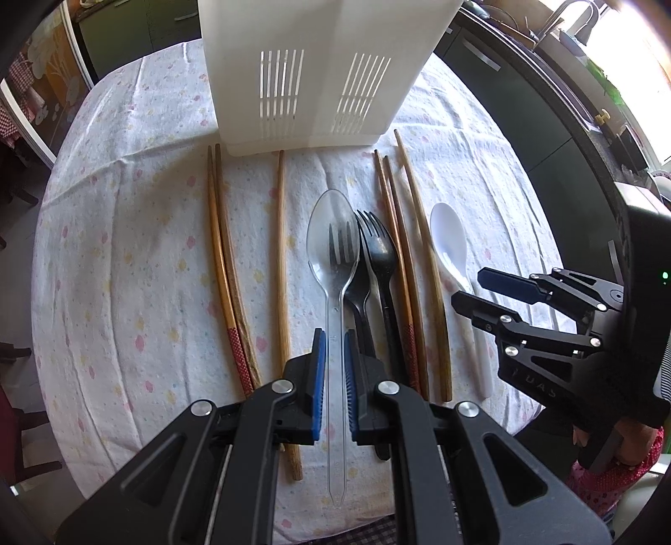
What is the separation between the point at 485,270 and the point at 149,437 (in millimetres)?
282

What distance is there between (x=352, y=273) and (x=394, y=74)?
13.5 centimetres

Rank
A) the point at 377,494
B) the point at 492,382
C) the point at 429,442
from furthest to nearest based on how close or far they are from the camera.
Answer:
the point at 492,382 > the point at 377,494 > the point at 429,442

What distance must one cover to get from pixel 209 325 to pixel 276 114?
5.70 inches

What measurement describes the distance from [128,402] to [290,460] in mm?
120

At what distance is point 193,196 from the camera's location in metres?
0.165

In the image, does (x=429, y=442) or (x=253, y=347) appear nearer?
(x=429, y=442)

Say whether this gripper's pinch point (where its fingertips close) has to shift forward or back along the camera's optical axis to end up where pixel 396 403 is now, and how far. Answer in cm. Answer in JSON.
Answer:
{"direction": "back", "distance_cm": 6.4}

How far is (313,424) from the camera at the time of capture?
0.062 meters

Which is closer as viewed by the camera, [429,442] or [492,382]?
[429,442]

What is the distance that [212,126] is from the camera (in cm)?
18.4

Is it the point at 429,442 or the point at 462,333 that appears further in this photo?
the point at 462,333

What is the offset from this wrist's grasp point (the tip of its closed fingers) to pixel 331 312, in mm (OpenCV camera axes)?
(-1, -10, 35)

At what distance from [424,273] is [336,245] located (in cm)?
7.4

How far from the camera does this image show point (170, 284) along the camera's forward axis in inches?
5.83

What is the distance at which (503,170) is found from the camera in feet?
0.822

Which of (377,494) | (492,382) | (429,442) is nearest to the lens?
(429,442)

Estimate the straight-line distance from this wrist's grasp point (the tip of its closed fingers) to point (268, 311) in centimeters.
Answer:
5.1

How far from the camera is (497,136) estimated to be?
0.872ft

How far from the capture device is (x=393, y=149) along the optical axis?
212 mm

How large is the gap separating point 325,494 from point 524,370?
15.1 centimetres

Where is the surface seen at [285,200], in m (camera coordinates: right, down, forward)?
(-0.034, -0.053, 0.178)

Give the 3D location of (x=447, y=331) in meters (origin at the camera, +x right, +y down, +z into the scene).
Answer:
(0.085, 0.042, 0.175)

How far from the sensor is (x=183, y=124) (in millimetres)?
179

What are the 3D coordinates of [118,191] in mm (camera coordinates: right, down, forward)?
(-182, -71, 153)

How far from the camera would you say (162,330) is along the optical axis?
14.0cm

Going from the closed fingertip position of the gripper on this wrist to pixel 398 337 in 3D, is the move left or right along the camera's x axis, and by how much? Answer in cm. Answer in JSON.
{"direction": "right", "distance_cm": 4.4}
